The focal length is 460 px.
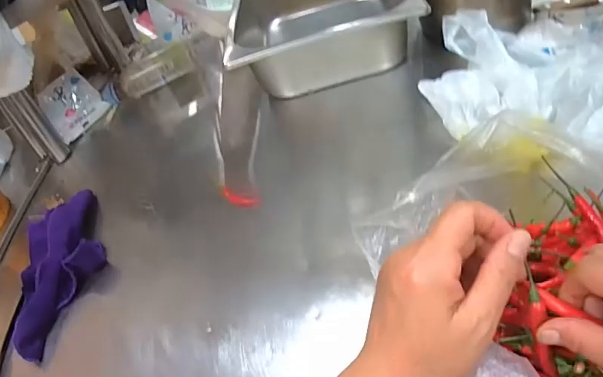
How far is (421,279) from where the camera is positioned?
22.0 cm

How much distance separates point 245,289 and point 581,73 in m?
0.417

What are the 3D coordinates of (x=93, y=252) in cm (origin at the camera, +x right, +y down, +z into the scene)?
(-26.5, 7.2, 53.4)

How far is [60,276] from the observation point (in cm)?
52.3

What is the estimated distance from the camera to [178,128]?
2.264ft

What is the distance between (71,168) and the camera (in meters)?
0.730

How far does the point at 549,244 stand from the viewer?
33.8 centimetres

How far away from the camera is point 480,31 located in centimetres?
49.2

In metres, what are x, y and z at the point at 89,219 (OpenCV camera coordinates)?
(-0.301, 0.037, 0.599)

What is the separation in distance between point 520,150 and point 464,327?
0.185m

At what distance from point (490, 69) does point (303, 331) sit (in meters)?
0.333

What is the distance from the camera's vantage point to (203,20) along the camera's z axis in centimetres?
71.8

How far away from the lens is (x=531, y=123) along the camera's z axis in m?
0.293

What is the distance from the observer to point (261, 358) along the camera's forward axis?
392 mm

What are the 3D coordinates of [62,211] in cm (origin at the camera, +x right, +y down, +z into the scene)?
(-35.2, 2.5, 60.6)
